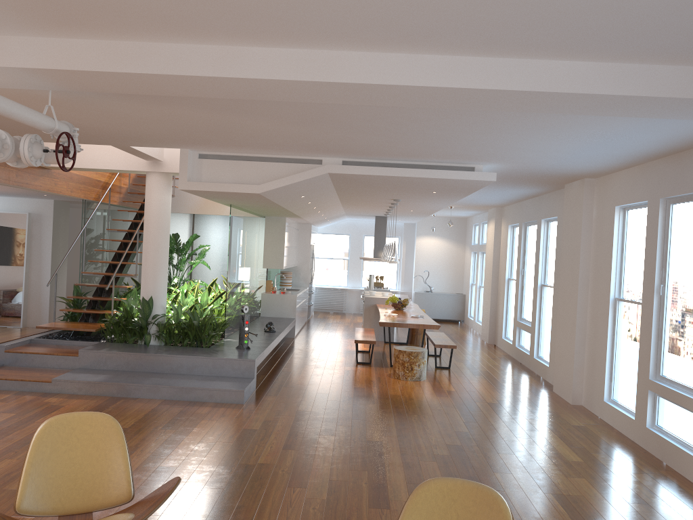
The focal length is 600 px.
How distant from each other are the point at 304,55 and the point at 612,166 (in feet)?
13.5

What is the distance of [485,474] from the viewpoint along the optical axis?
4707mm

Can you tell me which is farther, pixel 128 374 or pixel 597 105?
pixel 128 374

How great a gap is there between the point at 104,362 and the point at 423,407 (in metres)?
3.75

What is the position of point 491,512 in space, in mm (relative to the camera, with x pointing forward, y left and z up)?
(2470, -597, -1040)

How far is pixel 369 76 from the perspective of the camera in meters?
3.31

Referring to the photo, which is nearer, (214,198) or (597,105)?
(597,105)

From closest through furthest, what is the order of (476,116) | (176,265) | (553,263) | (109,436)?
1. (109,436)
2. (476,116)
3. (553,263)
4. (176,265)

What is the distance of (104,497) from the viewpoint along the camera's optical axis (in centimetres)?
312

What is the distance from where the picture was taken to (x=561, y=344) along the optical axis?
25.1ft

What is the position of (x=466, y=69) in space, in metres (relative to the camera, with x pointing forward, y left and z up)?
(3.29, -0.66, 1.05)

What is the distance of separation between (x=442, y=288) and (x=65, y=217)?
30.0 feet

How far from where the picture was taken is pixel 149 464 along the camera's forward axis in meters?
4.56

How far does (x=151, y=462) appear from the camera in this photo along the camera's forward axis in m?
4.60

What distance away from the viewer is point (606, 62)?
3274 mm

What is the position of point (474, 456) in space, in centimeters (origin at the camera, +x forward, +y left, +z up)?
(514, -109, -168)

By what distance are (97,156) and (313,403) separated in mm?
4170

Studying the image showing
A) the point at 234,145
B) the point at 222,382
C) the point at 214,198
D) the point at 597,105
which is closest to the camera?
the point at 597,105

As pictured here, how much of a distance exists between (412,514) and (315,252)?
12.8m

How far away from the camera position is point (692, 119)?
147 inches

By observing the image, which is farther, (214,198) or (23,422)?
(214,198)

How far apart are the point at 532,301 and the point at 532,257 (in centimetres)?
72

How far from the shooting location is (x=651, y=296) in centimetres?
562
